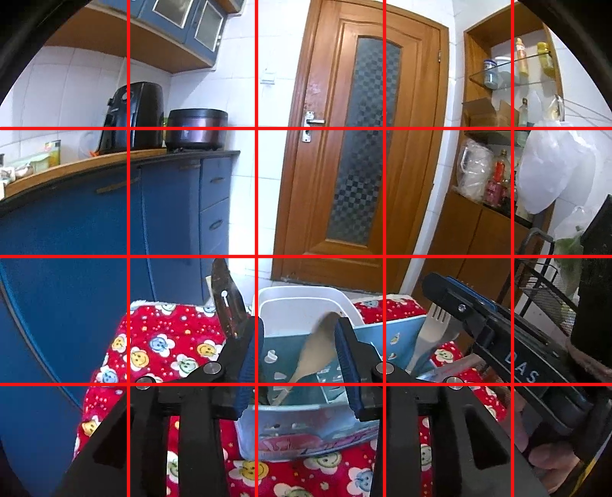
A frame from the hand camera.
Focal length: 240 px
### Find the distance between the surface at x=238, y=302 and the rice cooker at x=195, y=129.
1.056 m.

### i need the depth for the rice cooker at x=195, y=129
0.873 m.

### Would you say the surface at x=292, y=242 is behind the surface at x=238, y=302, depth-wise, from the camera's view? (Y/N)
Y.

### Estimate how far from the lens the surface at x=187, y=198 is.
0.819 m.

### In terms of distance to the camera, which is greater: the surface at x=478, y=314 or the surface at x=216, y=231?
The surface at x=216, y=231.

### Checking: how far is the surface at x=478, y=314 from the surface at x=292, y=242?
1.338 m.

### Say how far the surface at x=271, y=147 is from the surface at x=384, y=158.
0.632 m.

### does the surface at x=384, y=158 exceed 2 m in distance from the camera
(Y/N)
N.

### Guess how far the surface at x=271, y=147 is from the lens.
1.192 m.

